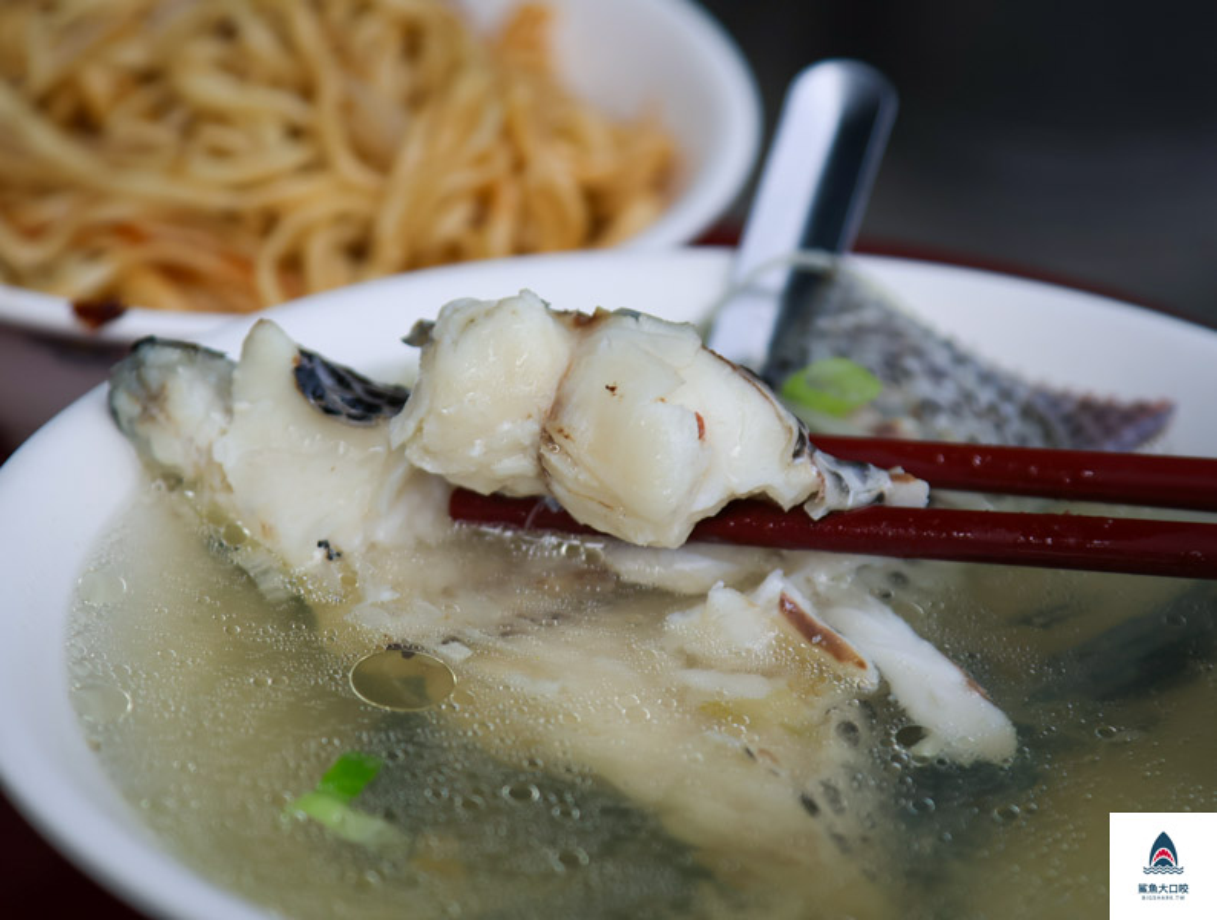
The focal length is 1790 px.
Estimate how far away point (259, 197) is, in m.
0.363
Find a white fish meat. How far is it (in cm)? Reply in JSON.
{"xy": [546, 600], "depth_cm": 22.7}
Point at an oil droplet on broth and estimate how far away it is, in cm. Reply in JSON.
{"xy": [402, 680], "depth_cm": 21.4}
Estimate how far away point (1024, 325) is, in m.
0.272
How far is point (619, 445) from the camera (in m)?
0.203
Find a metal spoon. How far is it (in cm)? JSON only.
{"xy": [803, 209], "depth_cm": 29.2}
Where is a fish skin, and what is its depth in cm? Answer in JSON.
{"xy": [954, 377], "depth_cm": 26.5}
